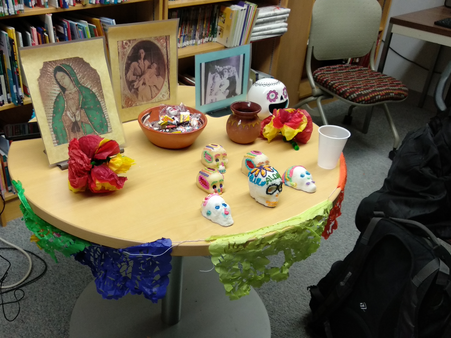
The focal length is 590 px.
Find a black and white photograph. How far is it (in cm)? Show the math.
Pixel: (221, 79)
Edges: (200, 103), (243, 54)
Span in pixels = √((243 - 200)² + (103 - 54)²) = 65 px
True span ≈ 23.1 cm
Depth = focal length × true span / span in pixels = 590 × 23.1 / 65 = 209.7 cm
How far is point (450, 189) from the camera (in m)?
2.049
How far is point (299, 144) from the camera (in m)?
1.957
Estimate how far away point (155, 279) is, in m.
1.554
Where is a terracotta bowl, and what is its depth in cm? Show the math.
Pixel: (167, 136)
Edges: (140, 125), (200, 134)
Span in pixels = √((200 - 140)² + (134 - 125)²) = 61 px
True span ≈ 19.5 cm
Depth = focal length × true span / span in pixels = 590 × 19.5 / 61 = 188.6 cm
